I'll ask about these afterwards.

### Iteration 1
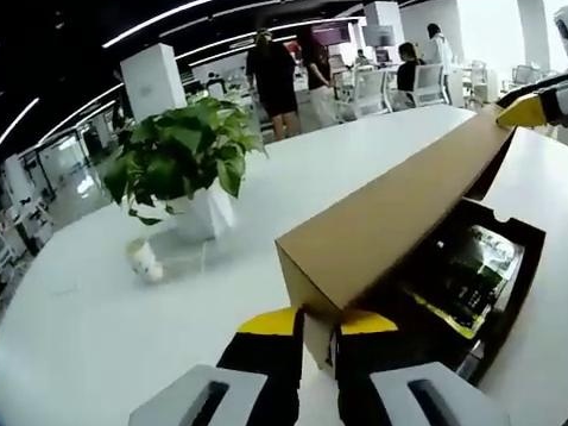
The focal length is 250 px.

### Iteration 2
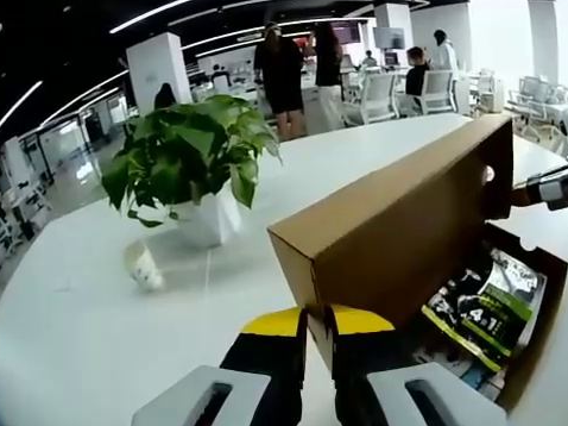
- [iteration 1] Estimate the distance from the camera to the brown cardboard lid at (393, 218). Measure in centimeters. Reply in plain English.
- Around 10.4 cm.
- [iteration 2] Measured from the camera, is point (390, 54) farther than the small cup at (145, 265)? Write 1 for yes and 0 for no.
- 1

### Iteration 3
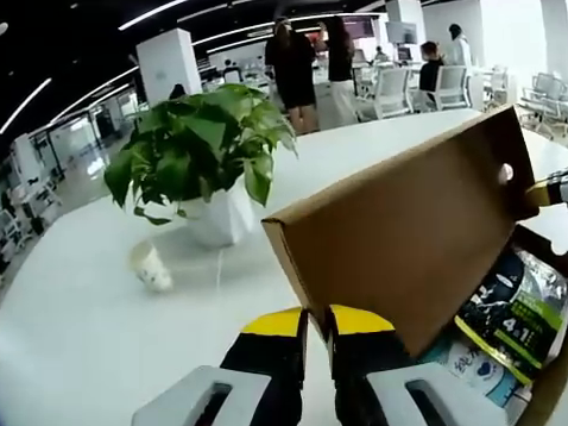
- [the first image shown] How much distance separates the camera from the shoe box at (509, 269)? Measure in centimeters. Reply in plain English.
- 20.2 cm.
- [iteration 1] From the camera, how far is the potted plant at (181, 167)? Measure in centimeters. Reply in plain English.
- It's 43.0 cm away.
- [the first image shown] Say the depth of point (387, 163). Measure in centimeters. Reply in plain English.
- Estimated at 64.1 cm.
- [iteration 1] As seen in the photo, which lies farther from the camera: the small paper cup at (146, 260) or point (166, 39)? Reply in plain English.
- point (166, 39)
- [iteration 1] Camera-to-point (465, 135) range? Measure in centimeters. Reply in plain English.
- Depth: 14.3 cm.
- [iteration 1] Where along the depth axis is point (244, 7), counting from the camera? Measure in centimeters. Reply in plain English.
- Depth: 376.2 cm.
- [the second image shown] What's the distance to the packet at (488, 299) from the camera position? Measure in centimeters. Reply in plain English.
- 20.1 cm.
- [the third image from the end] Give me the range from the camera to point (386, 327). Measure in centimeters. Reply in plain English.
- 8.3 cm.
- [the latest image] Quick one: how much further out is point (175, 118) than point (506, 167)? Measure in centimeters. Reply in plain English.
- Something like 11.4 cm.
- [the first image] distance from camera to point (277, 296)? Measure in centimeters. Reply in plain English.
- It's about 37.6 cm away.
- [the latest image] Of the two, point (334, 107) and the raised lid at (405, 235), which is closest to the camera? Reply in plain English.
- the raised lid at (405, 235)
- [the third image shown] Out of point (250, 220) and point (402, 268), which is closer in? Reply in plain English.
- That's point (402, 268).
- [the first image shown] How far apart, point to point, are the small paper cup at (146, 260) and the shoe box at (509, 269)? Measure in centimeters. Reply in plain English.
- Around 59.7 cm.
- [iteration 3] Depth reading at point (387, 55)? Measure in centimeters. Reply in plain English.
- It's about 308.5 cm away.
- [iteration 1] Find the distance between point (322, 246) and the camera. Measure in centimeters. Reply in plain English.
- Point (322, 246) sits about 10.2 cm away.
